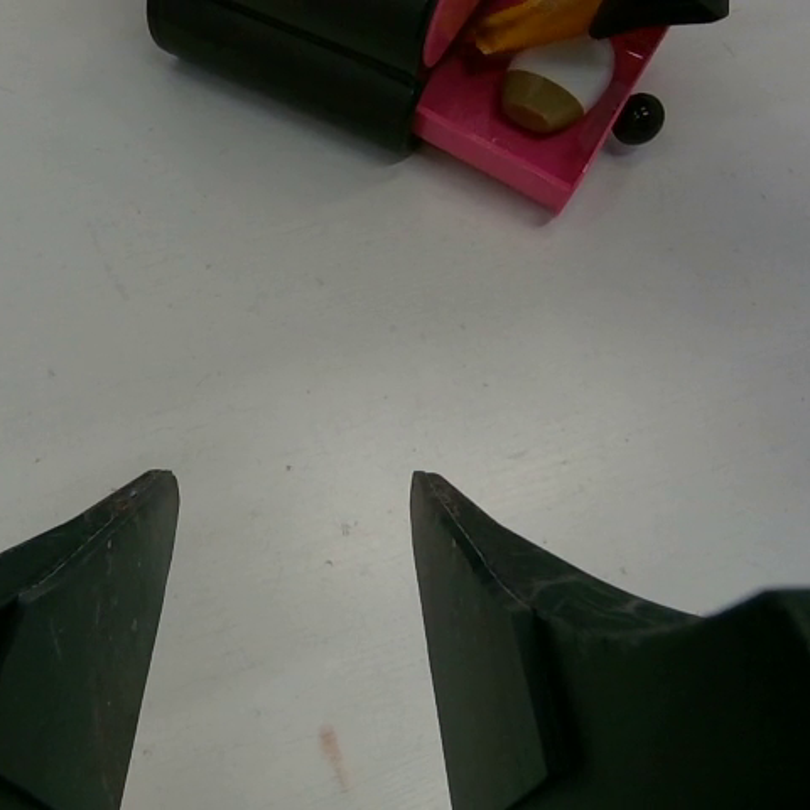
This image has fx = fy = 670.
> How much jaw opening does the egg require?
About 7.2 centimetres.
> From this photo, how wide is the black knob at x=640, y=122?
2.5 centimetres, roughly.
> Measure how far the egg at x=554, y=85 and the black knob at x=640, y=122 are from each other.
About 5.7 centimetres apart.
